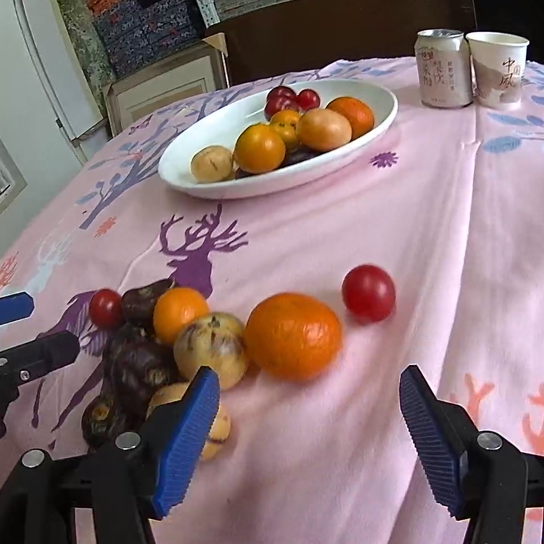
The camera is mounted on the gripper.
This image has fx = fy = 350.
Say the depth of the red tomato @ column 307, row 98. 37.8 centimeters
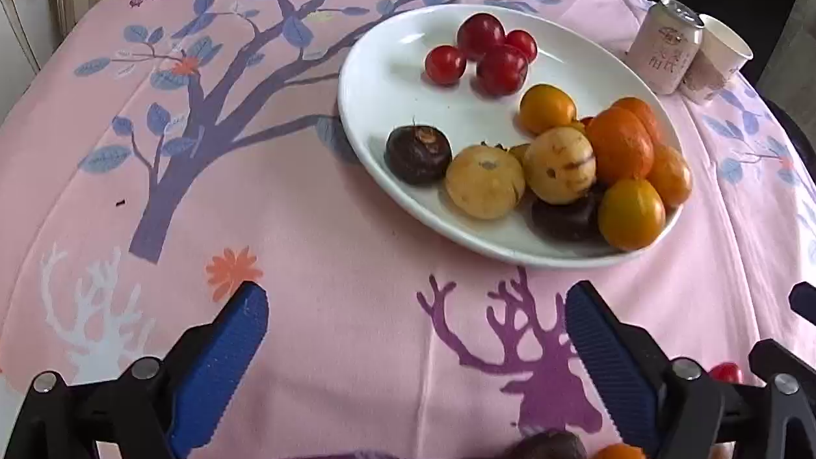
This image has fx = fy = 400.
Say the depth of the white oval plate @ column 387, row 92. 27.7 centimeters
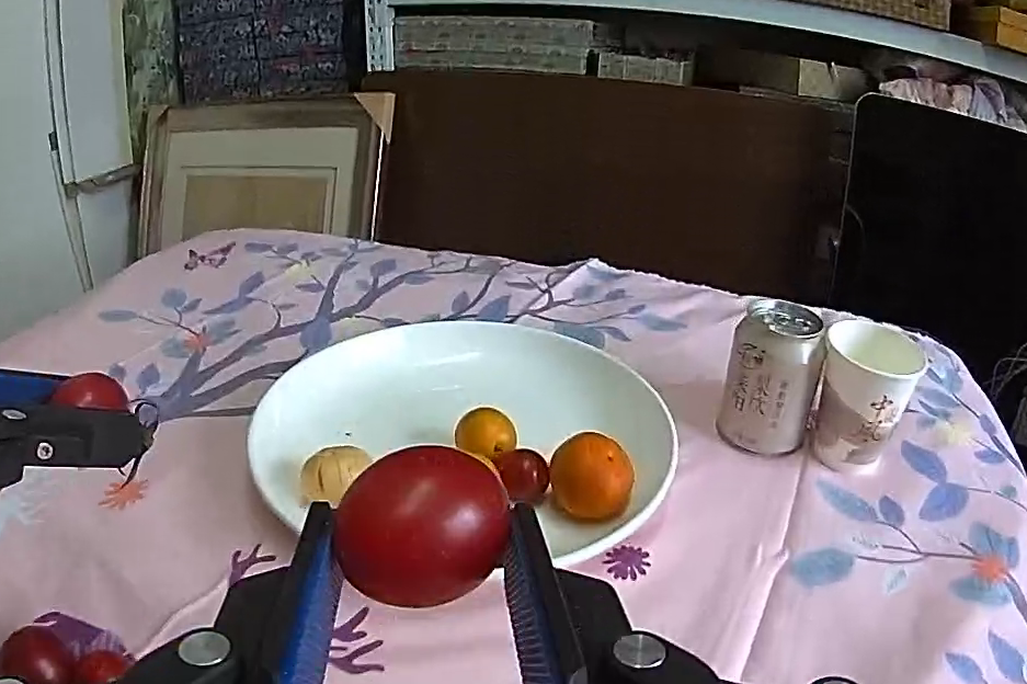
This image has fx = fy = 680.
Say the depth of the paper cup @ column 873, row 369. 33.4 centimeters
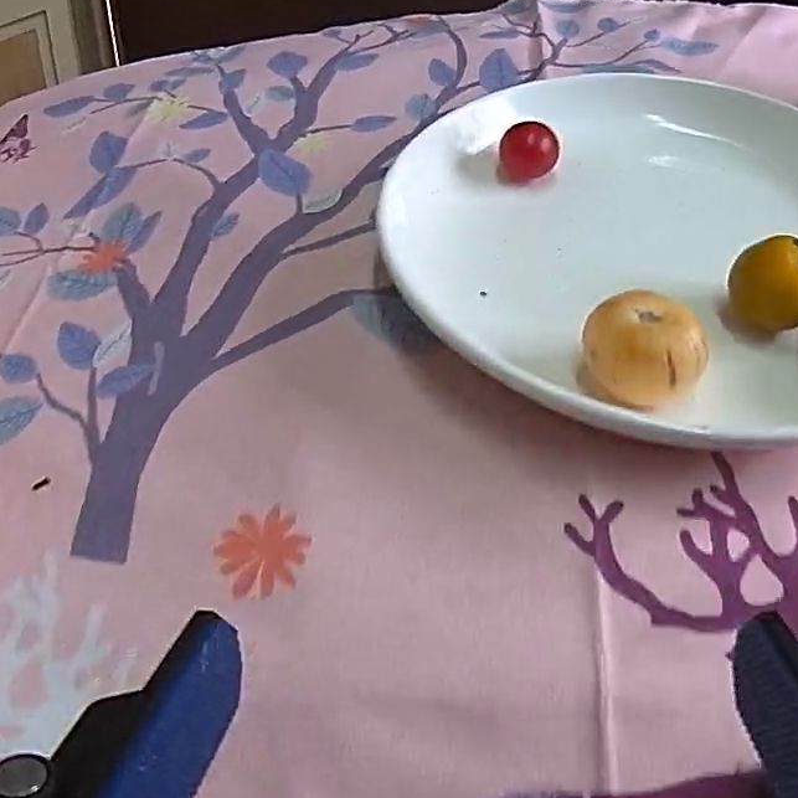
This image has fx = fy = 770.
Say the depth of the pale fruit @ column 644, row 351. 24.3 centimeters
